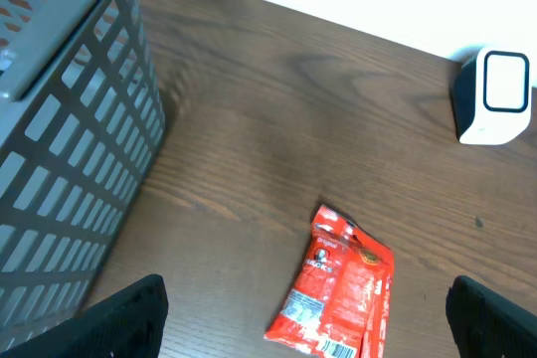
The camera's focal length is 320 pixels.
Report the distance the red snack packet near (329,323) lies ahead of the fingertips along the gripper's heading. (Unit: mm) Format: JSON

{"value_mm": 182}

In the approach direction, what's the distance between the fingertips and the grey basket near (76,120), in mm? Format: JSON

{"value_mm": 132}

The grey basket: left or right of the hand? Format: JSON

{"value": "left"}

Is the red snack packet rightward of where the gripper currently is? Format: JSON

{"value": true}

